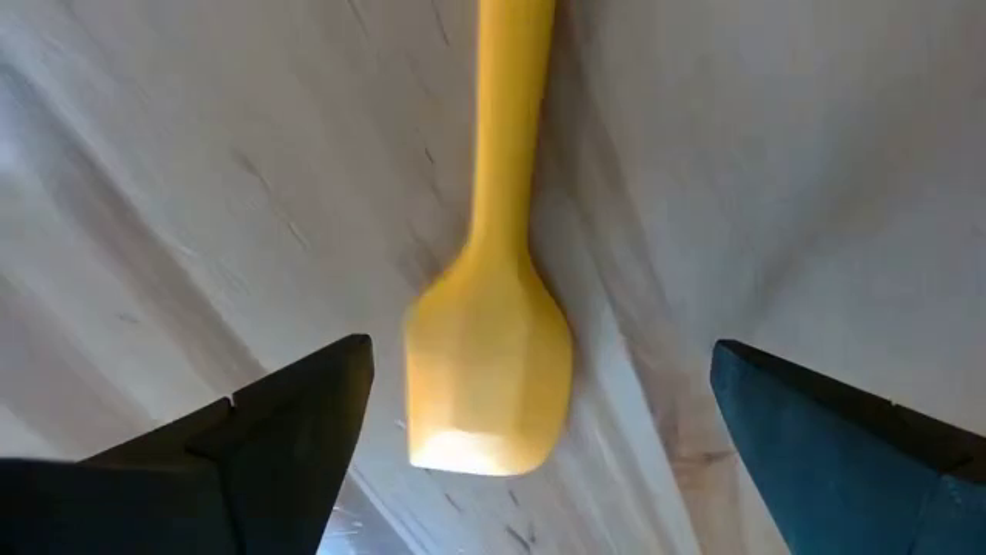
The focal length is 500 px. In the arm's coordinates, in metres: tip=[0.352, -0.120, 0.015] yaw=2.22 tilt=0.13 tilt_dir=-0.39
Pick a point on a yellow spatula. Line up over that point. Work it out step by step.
Yellow spatula: at (492, 370)
Spot straight below the gripper: (542, 365)
Offset right in the image ≈ -0.011 m
Offset up in the image ≈ -0.002 m
Image right, in the arm's axes = (cos(yaw), sin(yaw)) = (cos(2.22), sin(2.22)) = (-0.605, 0.797)
Image up, in the arm's axes = (-sin(yaw), cos(yaw)) = (-0.797, -0.605)
Move = offset right × image right + offset up × image up = -0.011 × (-0.605, 0.797) + (-0.002) × (-0.797, -0.605) = (0.008, -0.008) m
Target = tip + move = (0.352, -0.120) + (0.008, -0.008) = (0.360, -0.128) m
Distance to move = √(0.008² + (-0.008)²) = 0.011 m
Lined up before moving (within 0.02 m)? 0.011 < 0.02, so yes
